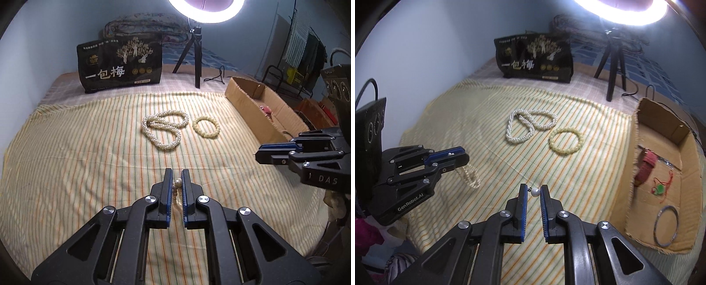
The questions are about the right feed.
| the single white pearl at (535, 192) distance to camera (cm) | 12 |
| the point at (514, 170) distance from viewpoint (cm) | 21 |
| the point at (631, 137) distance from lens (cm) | 19 |
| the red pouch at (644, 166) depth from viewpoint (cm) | 13 |
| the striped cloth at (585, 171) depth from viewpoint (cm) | 19 |
